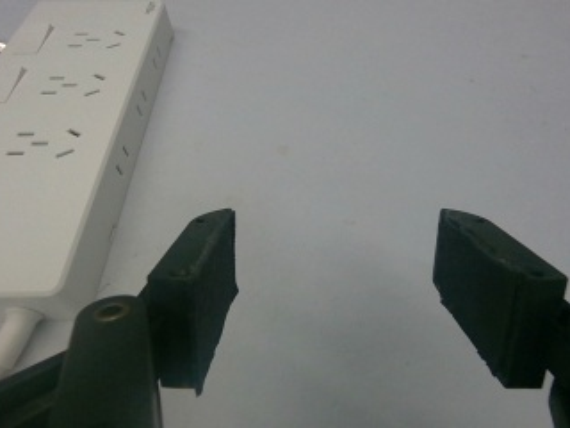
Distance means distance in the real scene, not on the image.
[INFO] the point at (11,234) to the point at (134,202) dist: 0.054 m.
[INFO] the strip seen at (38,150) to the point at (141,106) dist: 0.060 m.
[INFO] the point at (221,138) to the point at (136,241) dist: 0.076 m.
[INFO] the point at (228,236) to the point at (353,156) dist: 0.135 m.
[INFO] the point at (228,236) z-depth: 0.095 m.
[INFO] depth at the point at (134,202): 0.198 m.
